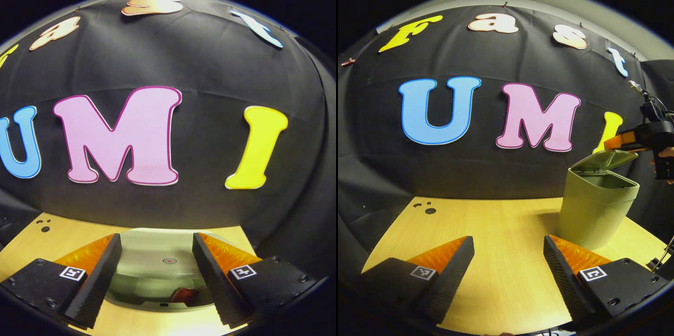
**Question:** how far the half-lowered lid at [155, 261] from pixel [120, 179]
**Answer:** Close to 13.3 in.

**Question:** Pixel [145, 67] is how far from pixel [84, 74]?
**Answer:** Around 6.5 in, point to point.

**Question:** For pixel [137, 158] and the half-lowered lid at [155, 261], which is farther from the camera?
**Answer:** Pixel [137, 158] is further.

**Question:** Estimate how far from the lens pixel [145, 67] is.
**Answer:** About 11.2 in from the camera.

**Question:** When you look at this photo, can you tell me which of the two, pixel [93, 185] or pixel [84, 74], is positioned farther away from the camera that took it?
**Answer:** Probably pixel [93, 185].

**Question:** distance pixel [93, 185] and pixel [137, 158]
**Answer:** They're about 7.7 in apart.

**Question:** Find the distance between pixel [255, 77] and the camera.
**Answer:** Somewhere near 11.2 in.

